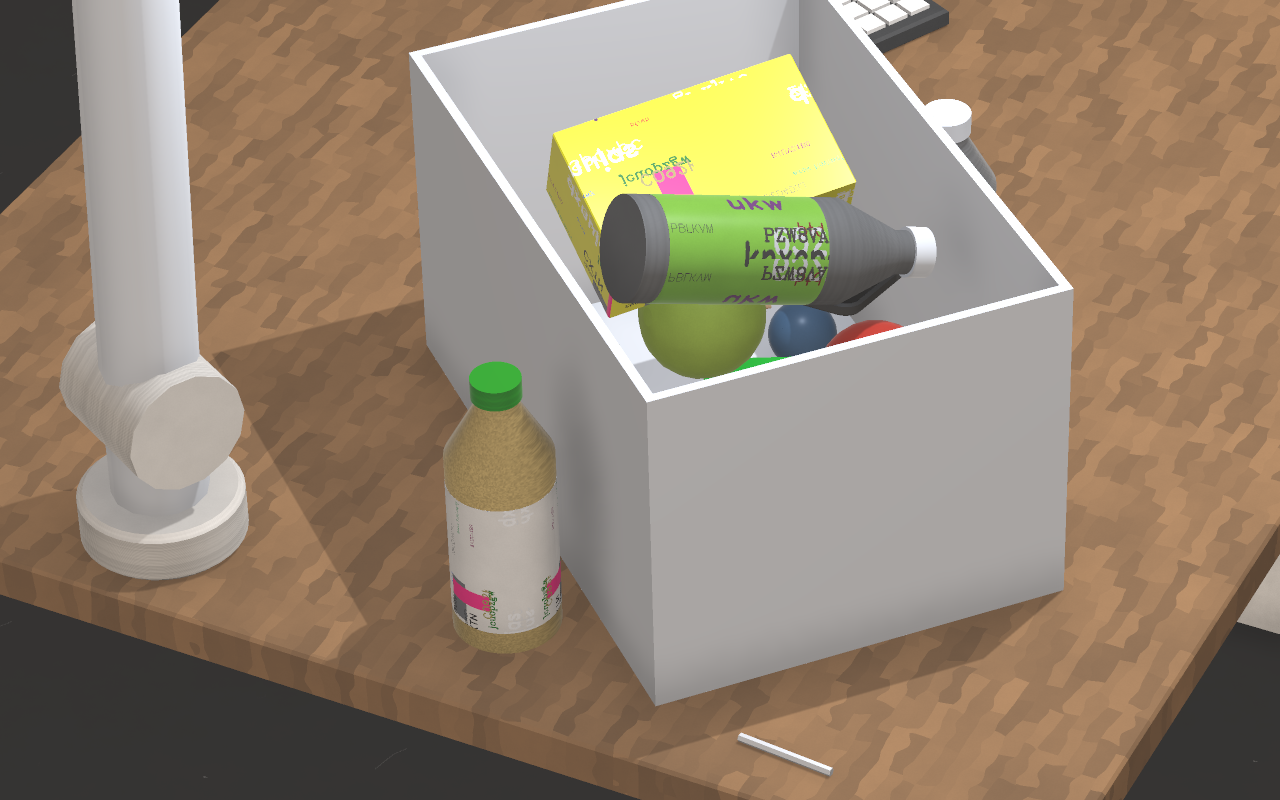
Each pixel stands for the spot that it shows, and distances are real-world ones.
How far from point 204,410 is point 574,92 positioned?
1.081 ft

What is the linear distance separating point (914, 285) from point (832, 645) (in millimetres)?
259

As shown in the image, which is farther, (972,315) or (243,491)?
(243,491)

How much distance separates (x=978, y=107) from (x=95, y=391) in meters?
0.71

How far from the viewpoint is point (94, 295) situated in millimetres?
3003

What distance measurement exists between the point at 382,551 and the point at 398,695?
125 millimetres

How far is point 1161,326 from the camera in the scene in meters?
3.26

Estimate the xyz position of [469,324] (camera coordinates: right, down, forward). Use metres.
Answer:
(-0.104, -0.046, 3.152)

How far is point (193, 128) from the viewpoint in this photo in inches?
136.19

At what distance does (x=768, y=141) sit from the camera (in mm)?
3052

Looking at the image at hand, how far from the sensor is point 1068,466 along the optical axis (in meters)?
3.15

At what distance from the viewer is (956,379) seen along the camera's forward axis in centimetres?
292.5

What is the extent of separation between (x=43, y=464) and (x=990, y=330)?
62.4cm

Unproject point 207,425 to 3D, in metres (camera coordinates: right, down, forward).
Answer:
(-0.253, 0.015, 3.036)

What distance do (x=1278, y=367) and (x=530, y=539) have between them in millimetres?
532

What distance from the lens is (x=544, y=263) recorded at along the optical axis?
296.6 cm

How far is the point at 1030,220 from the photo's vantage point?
335.2 cm

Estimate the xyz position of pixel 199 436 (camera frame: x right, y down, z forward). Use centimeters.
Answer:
(-25.8, 2.1, 303.6)

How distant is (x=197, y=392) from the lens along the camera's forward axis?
301.8 cm
